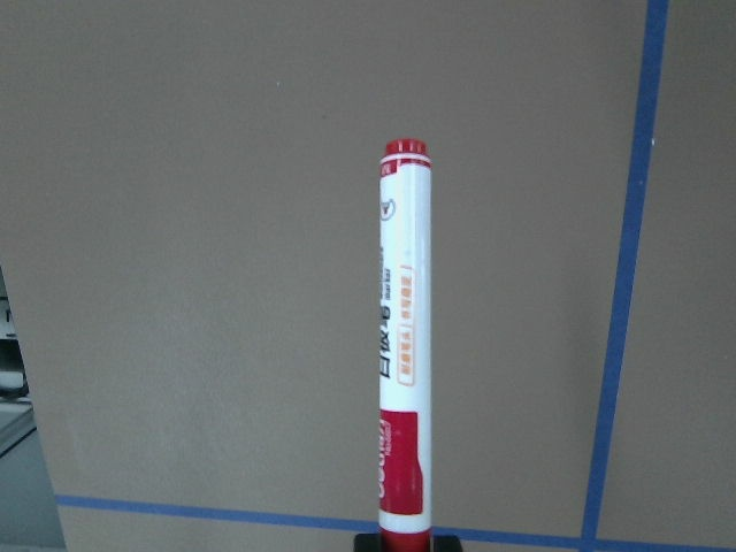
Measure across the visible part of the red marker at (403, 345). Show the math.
Physical size ≈ 1.3 cm
Edges: (380, 345), (429, 345)
Apparent size = 429 - 380 = 49 px
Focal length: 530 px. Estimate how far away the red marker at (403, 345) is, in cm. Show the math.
Depth = focal length * physical size / apparent size = 530 * 1.3 / 49 = 14.1 cm
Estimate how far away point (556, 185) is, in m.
0.300
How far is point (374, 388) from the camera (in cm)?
35.3
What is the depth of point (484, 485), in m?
0.365
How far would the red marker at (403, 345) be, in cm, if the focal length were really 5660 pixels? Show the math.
Depth = focal length * physical size / apparent size = 5660 * 1.3 / 49 = 150.2 cm
